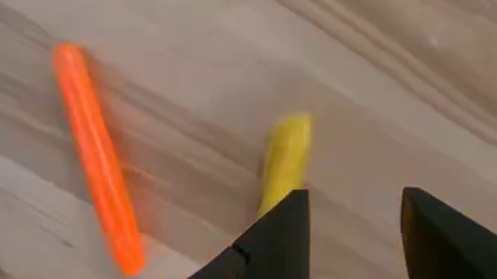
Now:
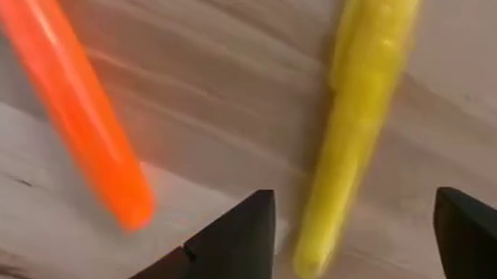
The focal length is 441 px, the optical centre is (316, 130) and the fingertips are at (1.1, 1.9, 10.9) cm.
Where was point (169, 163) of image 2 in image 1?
[159, 235]
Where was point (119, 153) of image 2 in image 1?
[130, 228]
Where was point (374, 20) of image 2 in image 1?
[283, 150]
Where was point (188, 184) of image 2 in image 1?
[169, 250]
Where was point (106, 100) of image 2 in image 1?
[127, 194]
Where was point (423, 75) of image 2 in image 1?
[322, 187]
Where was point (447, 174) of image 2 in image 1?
[346, 256]
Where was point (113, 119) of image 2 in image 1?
[128, 204]
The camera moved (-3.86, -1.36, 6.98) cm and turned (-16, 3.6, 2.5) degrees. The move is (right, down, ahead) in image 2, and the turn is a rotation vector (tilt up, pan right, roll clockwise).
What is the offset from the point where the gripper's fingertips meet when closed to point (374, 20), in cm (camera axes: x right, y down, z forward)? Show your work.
Same point in image 1: (283, 150)
Lens distortion: small
With the camera's turn undone = (283, 150) rotated by (16, -3.6, -2.5) degrees = (252, 27)
Disparity in x = 252 - 374 = -122 px
Pixels from centre = 252 - 316 = -64 px
Depth = (focal length * move right - pixels from centre * move ahead) / disparity = (441 * (-3.86) - (-64) * 6.98) / (-122) = (-1702.26 - (-446.72)) / (-122) = -1255.54 / (-122) = 10.3 cm
Right of the camera = (x - centre x) * depth / focal length = (374 - 316) * 10.3 / 441 = 1.4 cm
Down from the camera = (y - centre y) * depth / focal length = (20 - 130) * 10.3 / 441 = -2.6 cm
Offset = (right, down, depth) - fingertips = (1.4, -2.6, 10.3) - (1.1, 1.9, 10.9) = (0.3, -4.5, -0.6) cm
Would closing now pinch that exact spot? no
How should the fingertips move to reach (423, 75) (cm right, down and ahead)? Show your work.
Same point in image 1: (322, 187)
Lens distortion: small
With the camera's turn undone = (322, 187) rotated by (16, -3.6, -2.5) degrees = (294, 63)
Disparity in x = 294 - 423 = -129 px
Pixels from centre = 294 - 316 = -22 px
Depth = (focal length * move right - pixels from centre * move ahead) / disparity = (441 * (-3.86) - (-22) * 6.98) / (-129) = (-1702.26 - (-153.56)) / (-129) = -1548.7 / (-129) = 12.0 cm
Right of the camera = (x - centre x) * depth / focal length = (423 - 316) * 12.0 / 441 = 2.9 cm
Down from the camera = (y - centre y) * depth / focal length = (75 - 130) * 12.0 / 441 = -1.5 cm
Offset = (right, down, depth) - fingertips = (2.9, -1.5, 12.0) - (1.1, 1.9, 10.9) = (1.8, -3.4, 1.1) cm
Would closing now pinch that exact spot? no
